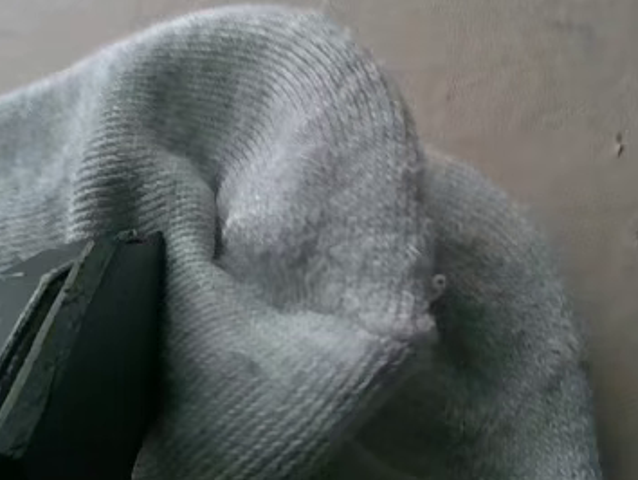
Does the spot at pixel 121,302 lie beyond 5.7 cm of the camera?
(A) Yes
(B) No

A

Is the spot at pixel 611,401 or is the spot at pixel 361,352 the farther one from the camera?
(A) the spot at pixel 361,352
(B) the spot at pixel 611,401

B

Estimate the distance that separates the spot at pixel 611,401 and the spot at pixel 141,168.
(A) 1.6 cm
(B) 3.4 cm
(C) 7.1 cm

C

